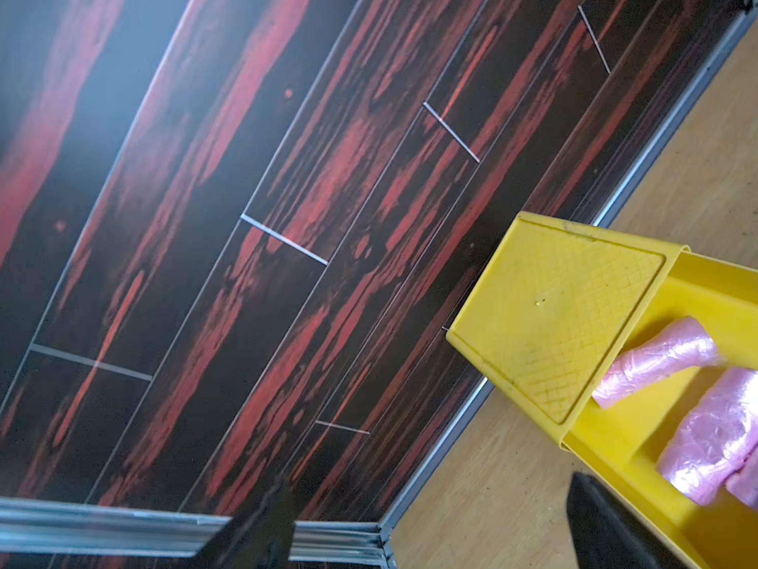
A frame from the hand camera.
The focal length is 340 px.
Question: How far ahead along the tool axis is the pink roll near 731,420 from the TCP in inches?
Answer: 4.7

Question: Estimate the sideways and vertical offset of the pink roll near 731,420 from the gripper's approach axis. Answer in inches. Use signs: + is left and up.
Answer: (-8.7, -3.7)

